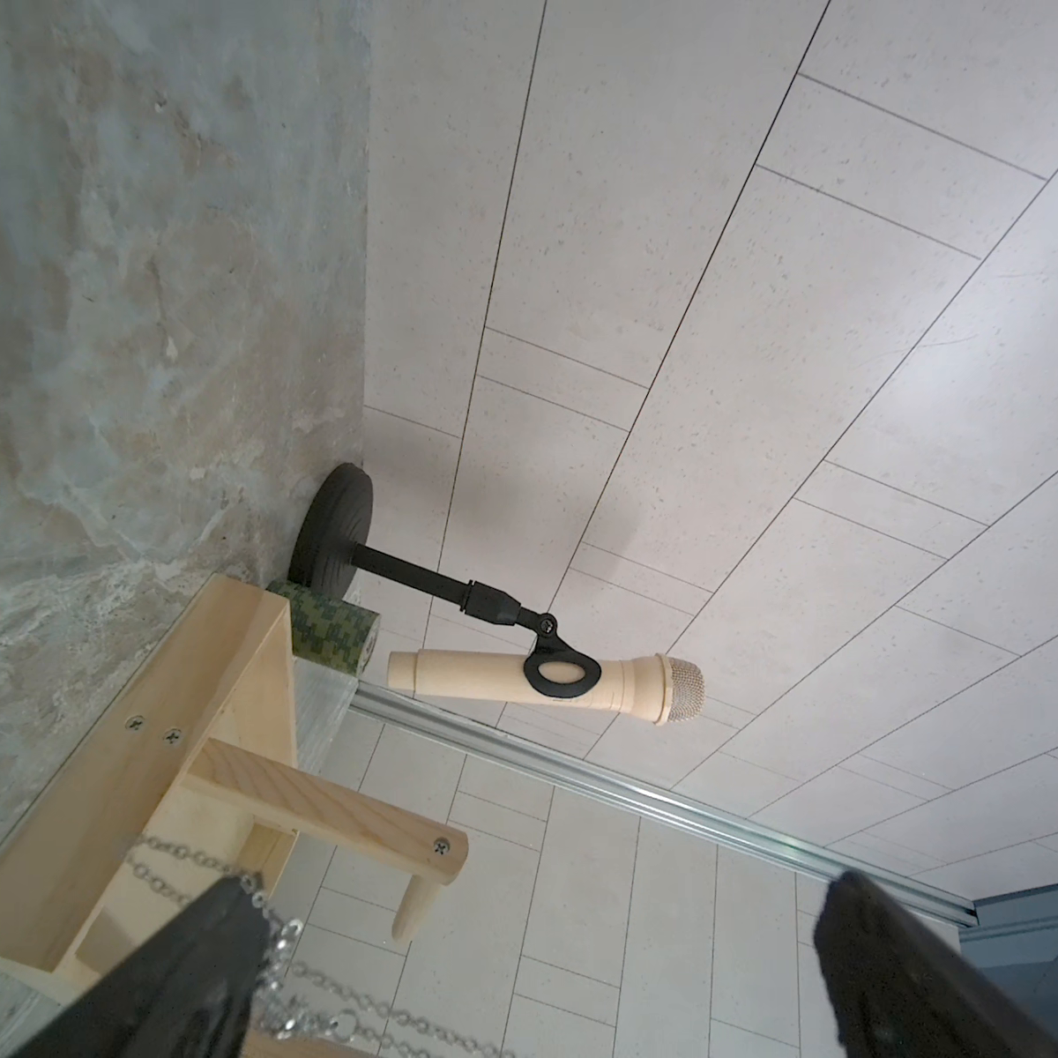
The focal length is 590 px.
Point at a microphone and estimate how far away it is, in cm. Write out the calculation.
Position in the image: (656, 689)
Edges: (388, 684), (703, 690)
Size in the image = √((703 - 388)² + (690 - 684)²) = 315 px
Real size ≈ 22.3 cm
Distance from the camera = focal length × real size / size in the image = 590 × 22.3 / 315 = 41.8 cm
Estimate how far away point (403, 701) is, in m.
0.79
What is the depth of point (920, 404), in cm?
38.2
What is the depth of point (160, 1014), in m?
0.07
